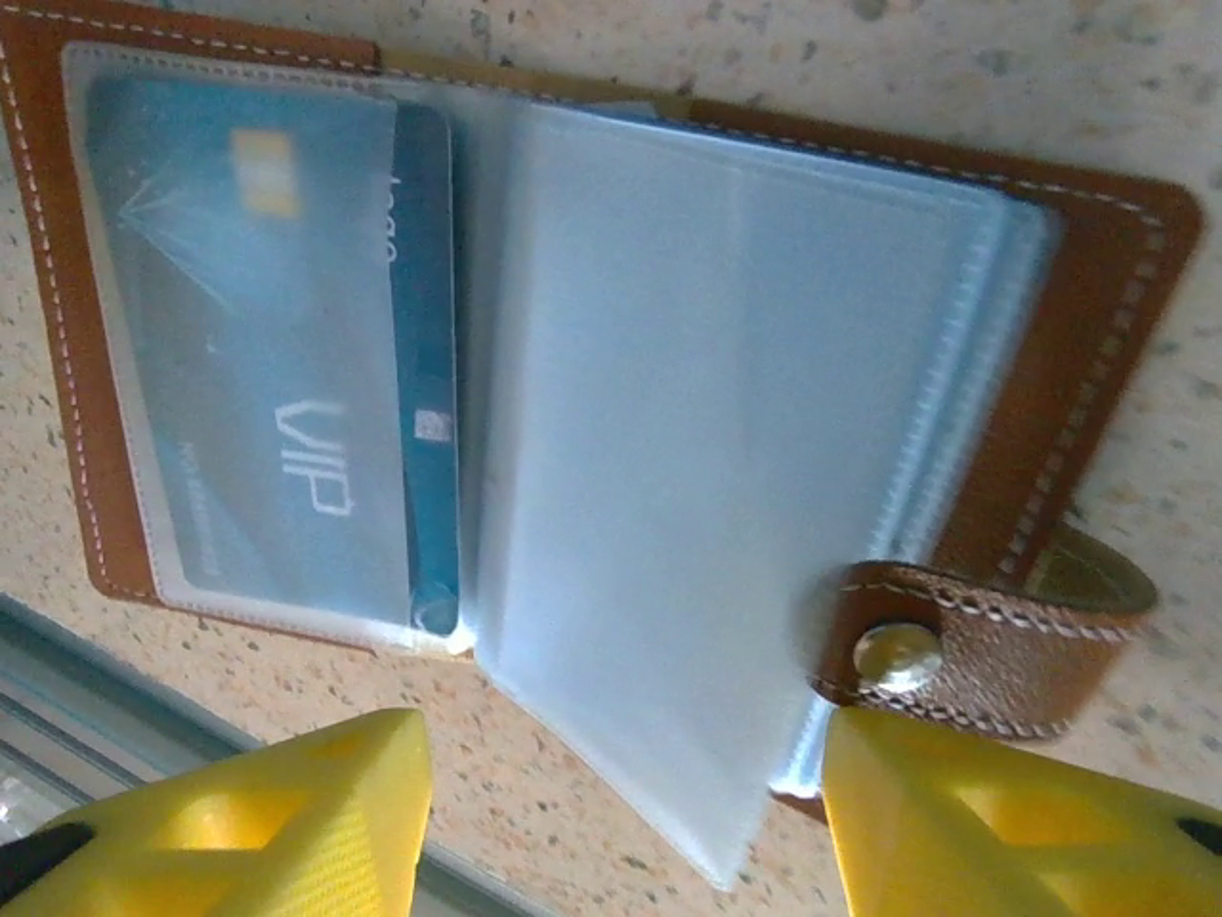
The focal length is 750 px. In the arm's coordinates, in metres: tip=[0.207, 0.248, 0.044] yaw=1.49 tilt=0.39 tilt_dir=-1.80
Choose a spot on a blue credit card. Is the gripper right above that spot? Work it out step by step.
Blue credit card: at (287, 268)
Where the gripper would land: (679, 644)
Error right in the image ≈ -0.059 m
Error up in the image ≈ 0.052 m
Image right, in the arm's axes = (cos(yaw), sin(yaw)) = (cos(1.49), sin(1.49)) = (0.081, 0.997)
Image up, in the arm's axes = (-sin(yaw), cos(yaw)) = (-0.997, 0.081)
Move = error right · image right + error up · image up = -0.059 · (0.081, 0.997) + 0.052 · (-0.997, 0.081) = (-0.057, -0.055) m
Target = tip + move = (0.207, 0.248) + (-0.057, -0.055) = (0.150, 0.193) m
Length of the move = √((-0.057)² + (-0.055)²) = 0.079 m
Lined up (within 0.02 m)? 0.079 ≥ 0.02, so no
